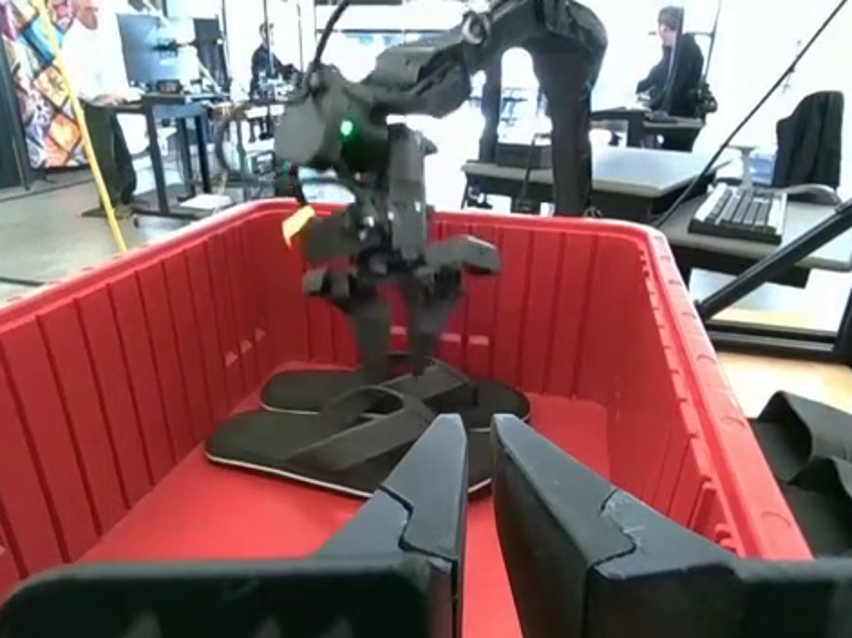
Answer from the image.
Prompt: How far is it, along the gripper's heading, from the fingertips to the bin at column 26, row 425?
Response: about 9.4 inches

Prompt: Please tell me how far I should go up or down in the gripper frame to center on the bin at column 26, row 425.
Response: down: 5.2 inches

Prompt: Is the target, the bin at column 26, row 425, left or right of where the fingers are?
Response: left

